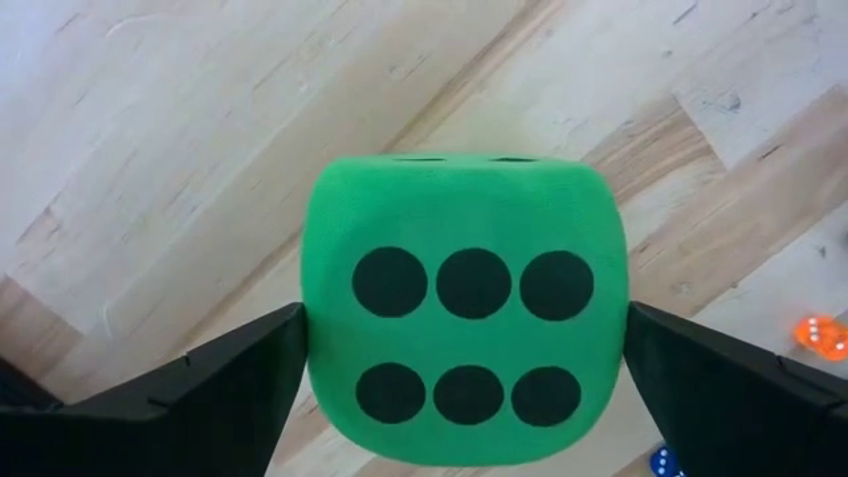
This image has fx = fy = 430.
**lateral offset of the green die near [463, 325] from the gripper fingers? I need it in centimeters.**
0.2cm to the left

